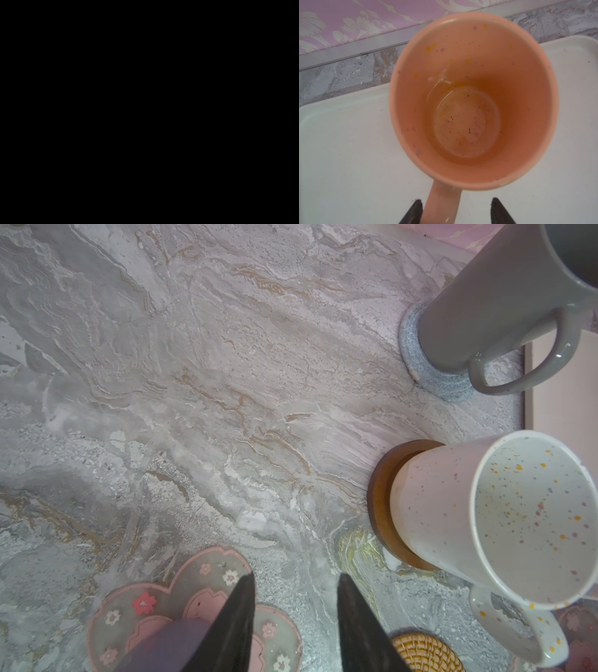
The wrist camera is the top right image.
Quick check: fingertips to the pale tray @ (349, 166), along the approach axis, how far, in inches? 2.7
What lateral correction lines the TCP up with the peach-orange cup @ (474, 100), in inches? right by 0.8
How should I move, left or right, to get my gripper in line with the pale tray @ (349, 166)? left
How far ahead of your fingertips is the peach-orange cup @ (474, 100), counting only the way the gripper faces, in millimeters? 91
